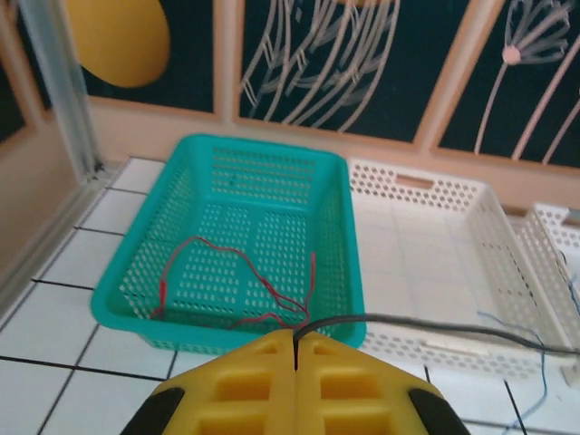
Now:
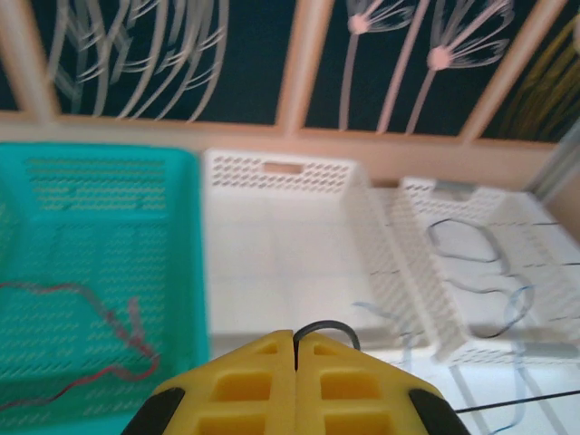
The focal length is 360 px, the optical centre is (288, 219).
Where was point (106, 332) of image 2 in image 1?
[260, 291]
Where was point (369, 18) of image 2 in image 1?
[524, 50]
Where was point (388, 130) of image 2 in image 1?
[522, 158]
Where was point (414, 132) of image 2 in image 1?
[550, 162]
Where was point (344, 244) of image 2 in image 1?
[468, 259]
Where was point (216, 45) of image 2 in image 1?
[376, 69]
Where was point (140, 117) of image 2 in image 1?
[300, 125]
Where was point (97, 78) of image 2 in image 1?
[275, 90]
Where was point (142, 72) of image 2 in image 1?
[311, 88]
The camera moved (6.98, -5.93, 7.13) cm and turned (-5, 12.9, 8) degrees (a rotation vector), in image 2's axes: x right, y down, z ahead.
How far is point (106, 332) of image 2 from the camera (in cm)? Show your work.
Same point in image 1: (260, 291)
Lens distortion: small
With the camera's turn undone = (260, 291) rotated by (5, -12.9, -8) degrees = (185, 270)
Parallax in x = 185 - 106 = 79 px
Pixels from centre = 185 - 288 = -103 px
Depth = (focal length * move right - pixels from centre * move ahead) / parallax = (360 * 6.98 - (-103) * 7.13) / 79 = (2512.8 - (-734.39)) / 79 = 3247.19 / 79 = 41.1 cm
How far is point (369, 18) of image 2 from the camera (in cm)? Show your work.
Same point in image 1: (524, 50)
Lens distortion: small
With the camera's turn undone = (524, 50) rotated by (5, -12.9, -8) degrees = (404, 6)
Parallax in x = 404 - 369 = 35 px
Pixels from centre = 404 - 288 = 116 px
Depth = (focal length * move right - pixels from centre * move ahead) / parallax = (360 * 6.98 - 116 * 7.13) / 35 = (2512.8 - 827.08) / 35 = 1685.72 / 35 = 48.2 cm
